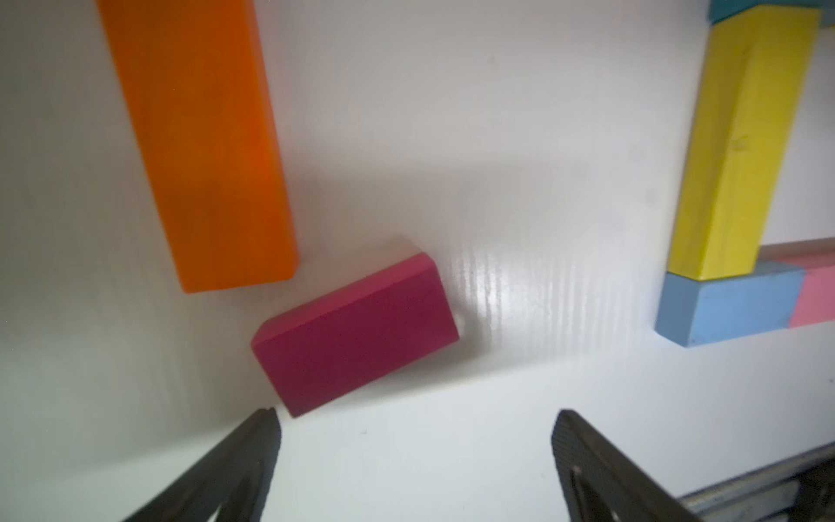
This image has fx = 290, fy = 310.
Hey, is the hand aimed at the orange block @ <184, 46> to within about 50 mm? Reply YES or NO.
NO
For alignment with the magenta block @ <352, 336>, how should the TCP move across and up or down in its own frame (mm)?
In the end effector's frame, pointing the fingers straight at the magenta block @ <352, 336> calls for a shift of 20 mm to the left and 27 mm up.
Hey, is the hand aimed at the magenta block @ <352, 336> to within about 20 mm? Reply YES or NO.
NO
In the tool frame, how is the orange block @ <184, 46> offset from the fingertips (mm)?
Measured from the fingertips in gripper coordinates, the orange block @ <184, 46> lies 53 mm to the left, 99 mm up and 18 mm forward.
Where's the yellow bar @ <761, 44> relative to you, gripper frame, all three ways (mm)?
Shift 115 mm to the right, 104 mm up and 55 mm forward.
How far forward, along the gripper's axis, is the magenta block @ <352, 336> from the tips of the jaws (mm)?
9 mm along the approach axis.
